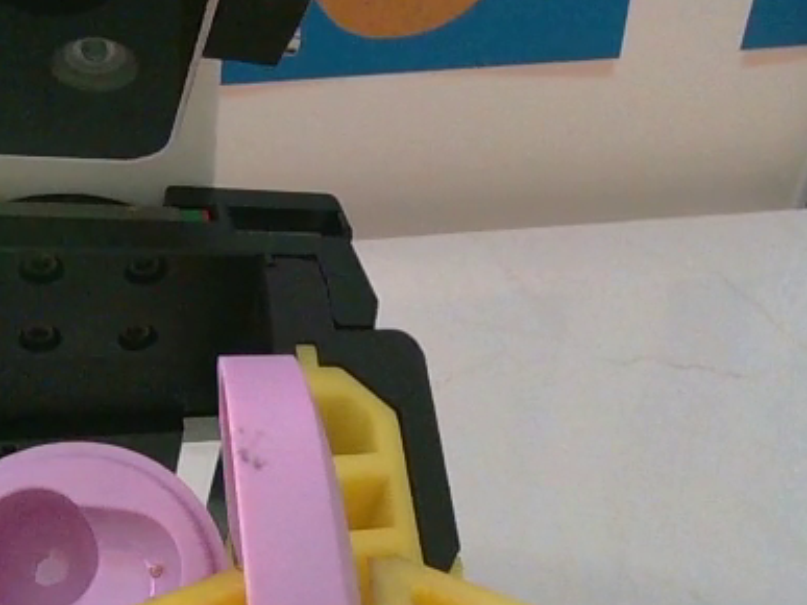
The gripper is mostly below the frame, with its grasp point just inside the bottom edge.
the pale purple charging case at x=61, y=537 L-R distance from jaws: 3.4 cm left
